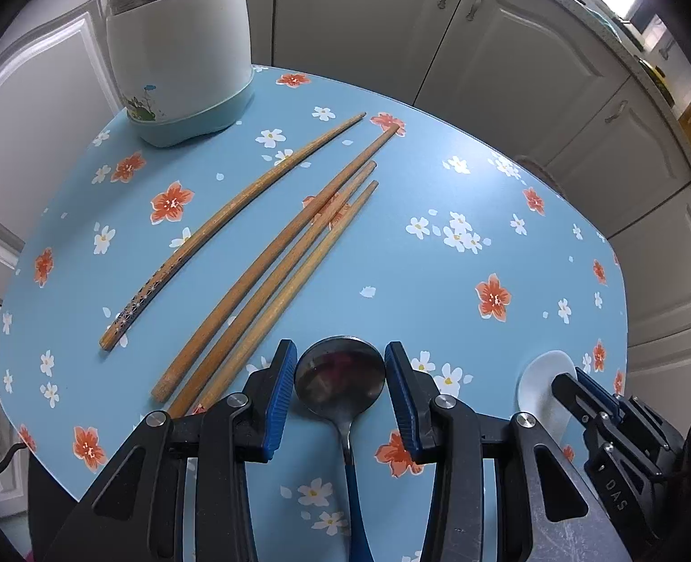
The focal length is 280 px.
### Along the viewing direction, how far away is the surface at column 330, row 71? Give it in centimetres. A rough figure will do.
66

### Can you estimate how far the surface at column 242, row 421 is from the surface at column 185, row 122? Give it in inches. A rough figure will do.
7

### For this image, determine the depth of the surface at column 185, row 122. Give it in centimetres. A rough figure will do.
14

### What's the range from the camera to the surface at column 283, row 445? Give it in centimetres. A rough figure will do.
11

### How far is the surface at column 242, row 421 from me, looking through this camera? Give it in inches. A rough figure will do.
3

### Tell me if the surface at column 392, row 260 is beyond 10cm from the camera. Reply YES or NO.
YES.

